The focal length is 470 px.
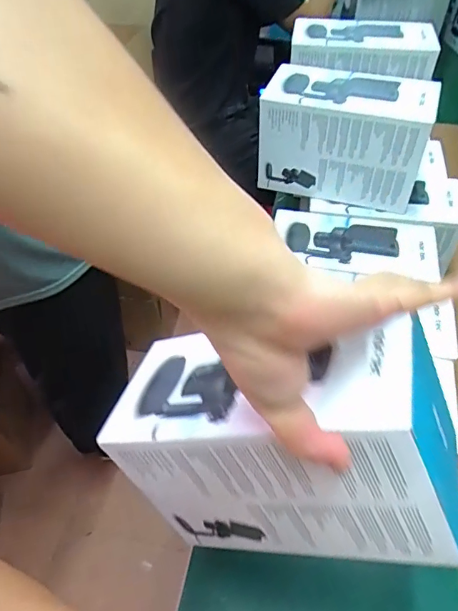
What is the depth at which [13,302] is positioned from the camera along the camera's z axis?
669mm

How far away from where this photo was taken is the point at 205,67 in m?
1.167

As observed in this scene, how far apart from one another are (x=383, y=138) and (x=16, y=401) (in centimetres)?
138.4

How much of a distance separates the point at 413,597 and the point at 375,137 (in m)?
0.552

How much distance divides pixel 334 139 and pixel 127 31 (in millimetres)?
621

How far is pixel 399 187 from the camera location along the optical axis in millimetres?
680

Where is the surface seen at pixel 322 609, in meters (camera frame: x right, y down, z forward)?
(0.103, 0.337, 0.522)

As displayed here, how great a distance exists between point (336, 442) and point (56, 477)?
1.229 m

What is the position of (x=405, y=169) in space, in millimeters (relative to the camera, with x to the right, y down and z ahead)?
(243, -186, 652)

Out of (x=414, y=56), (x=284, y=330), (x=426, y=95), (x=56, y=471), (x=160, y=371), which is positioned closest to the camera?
(x=284, y=330)

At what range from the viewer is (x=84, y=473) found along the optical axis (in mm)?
1286

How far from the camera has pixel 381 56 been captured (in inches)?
29.71

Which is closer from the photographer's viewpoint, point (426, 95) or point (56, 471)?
point (426, 95)

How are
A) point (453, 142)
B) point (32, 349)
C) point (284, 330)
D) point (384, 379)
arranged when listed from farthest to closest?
1. point (453, 142)
2. point (32, 349)
3. point (384, 379)
4. point (284, 330)

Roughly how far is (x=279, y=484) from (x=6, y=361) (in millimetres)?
1358

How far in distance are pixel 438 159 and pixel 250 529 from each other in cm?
70.5

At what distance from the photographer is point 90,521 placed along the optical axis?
4.190 feet

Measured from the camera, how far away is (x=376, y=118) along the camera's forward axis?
61.9cm

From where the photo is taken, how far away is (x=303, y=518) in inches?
13.31

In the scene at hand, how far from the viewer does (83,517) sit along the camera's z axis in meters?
1.276

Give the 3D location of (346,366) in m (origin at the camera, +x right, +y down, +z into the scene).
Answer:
(0.075, 0.039, 0.300)

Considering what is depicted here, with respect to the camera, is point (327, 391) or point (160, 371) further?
point (160, 371)

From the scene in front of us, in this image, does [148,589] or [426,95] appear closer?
[426,95]
